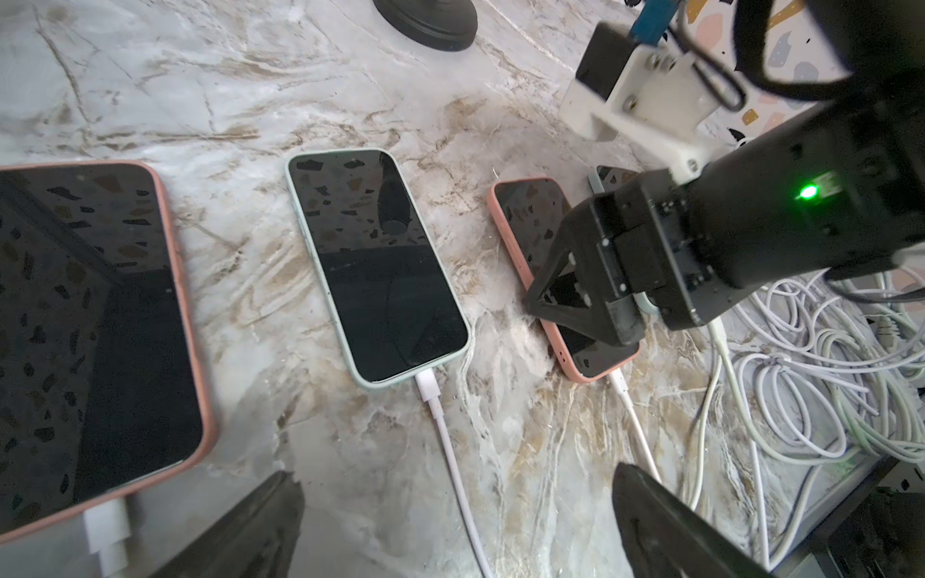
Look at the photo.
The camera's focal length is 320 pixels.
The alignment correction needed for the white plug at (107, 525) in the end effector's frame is 13cm to the left and 4cm down.
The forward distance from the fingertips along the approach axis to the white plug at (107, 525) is 1cm.
